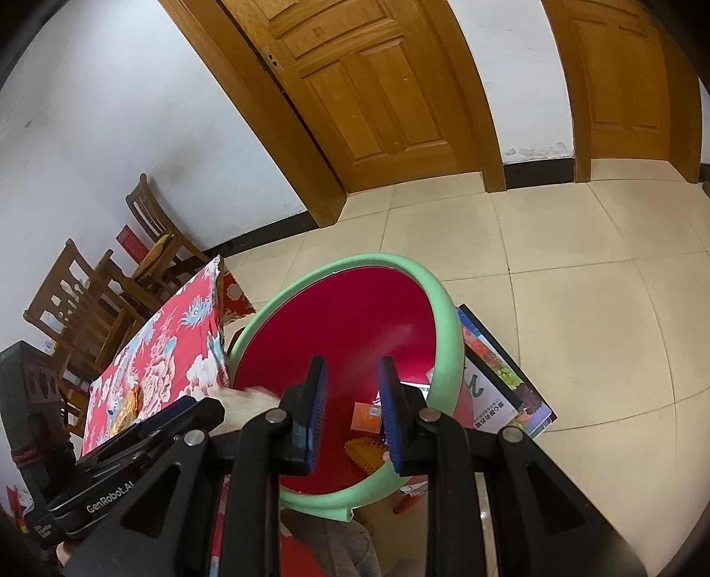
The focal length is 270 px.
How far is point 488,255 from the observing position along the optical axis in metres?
0.865

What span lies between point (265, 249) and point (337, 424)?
1456 mm

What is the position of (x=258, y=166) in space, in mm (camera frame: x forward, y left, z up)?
(1234, 487, 655)

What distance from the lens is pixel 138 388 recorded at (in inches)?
11.87

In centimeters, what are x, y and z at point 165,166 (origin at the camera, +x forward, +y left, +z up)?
(128.4, 119.0, 80.8)

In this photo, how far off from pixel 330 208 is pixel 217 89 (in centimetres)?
88.2

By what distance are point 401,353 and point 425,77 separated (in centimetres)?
117.4

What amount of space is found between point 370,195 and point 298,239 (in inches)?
18.78

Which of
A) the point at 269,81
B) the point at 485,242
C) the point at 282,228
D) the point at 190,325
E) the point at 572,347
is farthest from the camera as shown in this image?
the point at 282,228

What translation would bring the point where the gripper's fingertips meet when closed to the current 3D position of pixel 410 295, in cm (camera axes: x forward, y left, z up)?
(13.8, -5.6, 3.5)

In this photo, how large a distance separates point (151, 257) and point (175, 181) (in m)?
0.536

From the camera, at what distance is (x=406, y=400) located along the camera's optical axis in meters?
0.091

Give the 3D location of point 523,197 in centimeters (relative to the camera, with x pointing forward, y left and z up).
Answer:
(94.2, -72.2, 41.1)

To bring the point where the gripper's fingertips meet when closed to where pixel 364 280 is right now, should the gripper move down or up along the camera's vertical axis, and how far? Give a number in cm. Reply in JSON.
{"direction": "up", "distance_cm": 5.2}

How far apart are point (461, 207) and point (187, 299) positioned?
3.547 ft

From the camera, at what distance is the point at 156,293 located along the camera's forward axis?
1442 millimetres

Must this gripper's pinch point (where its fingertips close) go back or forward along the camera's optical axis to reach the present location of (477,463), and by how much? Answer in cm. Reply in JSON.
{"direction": "back", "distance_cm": 6.4}

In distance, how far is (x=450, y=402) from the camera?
0.145m

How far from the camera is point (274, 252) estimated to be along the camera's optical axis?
61.93 inches

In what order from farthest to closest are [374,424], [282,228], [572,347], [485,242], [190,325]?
1. [282,228]
2. [485,242]
3. [572,347]
4. [374,424]
5. [190,325]

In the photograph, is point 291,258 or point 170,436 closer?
point 170,436

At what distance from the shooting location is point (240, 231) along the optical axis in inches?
65.32

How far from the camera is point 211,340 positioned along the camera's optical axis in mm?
281

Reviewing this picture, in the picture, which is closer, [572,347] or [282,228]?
[572,347]

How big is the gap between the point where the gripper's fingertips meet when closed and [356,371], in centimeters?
29.5

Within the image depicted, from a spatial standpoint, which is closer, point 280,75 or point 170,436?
point 170,436

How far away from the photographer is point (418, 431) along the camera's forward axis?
0.075m
